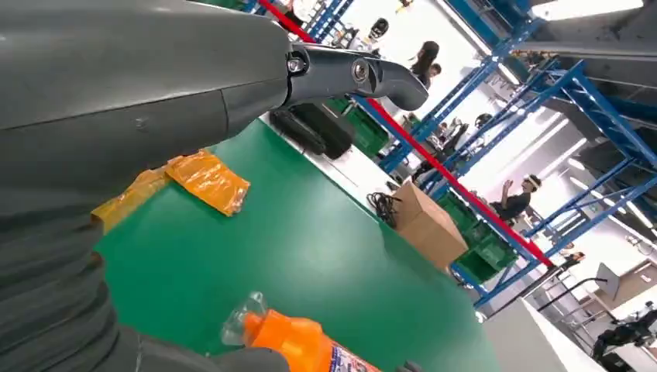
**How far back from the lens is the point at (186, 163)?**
~514 mm

